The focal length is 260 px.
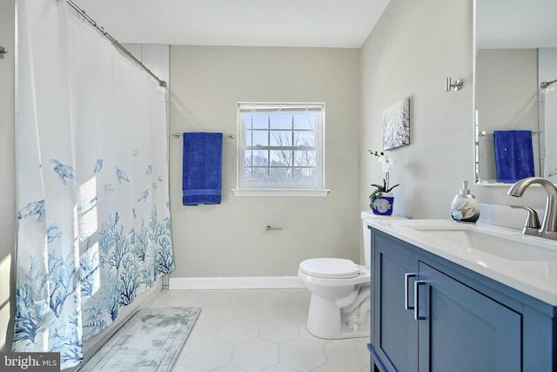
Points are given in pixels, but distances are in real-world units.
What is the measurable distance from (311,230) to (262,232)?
47cm

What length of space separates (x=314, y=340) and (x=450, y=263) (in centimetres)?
128

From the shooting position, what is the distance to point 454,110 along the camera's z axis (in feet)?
3.93

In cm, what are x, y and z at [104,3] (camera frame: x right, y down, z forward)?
(-126, -132, 187)

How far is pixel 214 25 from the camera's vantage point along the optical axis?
2123 millimetres

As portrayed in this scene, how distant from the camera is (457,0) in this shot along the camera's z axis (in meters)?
1.17

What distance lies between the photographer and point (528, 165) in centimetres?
88

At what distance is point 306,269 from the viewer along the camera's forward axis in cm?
168

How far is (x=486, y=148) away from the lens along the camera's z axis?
1.03 m

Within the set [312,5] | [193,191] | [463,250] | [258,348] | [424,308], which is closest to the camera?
[463,250]

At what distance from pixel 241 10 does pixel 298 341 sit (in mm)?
2361

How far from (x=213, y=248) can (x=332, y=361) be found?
1408 millimetres

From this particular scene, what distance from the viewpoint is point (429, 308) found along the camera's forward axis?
0.76 meters

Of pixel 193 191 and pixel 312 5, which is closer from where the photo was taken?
pixel 312 5

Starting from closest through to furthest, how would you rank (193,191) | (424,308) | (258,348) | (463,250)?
(463,250)
(424,308)
(258,348)
(193,191)

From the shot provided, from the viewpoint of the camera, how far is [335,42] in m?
2.36

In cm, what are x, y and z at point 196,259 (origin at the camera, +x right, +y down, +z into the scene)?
(-78, 70, 245)

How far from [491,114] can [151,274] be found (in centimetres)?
233

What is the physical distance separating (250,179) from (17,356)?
183 cm

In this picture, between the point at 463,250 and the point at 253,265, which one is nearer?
the point at 463,250

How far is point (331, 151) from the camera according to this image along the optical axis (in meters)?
2.48

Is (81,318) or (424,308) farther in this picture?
(81,318)

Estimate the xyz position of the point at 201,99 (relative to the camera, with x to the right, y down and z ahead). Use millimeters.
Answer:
(-728, -815, 2434)
